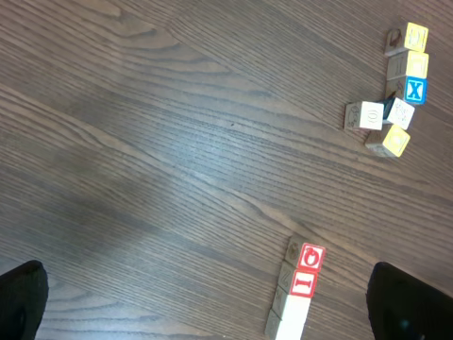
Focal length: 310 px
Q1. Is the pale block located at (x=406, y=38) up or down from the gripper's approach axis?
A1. Up.

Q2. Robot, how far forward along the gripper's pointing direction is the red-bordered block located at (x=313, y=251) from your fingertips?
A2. Around 20.0 cm.

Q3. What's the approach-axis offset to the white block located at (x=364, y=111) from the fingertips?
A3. Around 27.5 cm.

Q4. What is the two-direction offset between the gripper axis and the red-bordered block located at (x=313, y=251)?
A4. 12.5 cm right / 16.2 cm down.

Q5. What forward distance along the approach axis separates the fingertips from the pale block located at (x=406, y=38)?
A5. Around 32.1 cm.

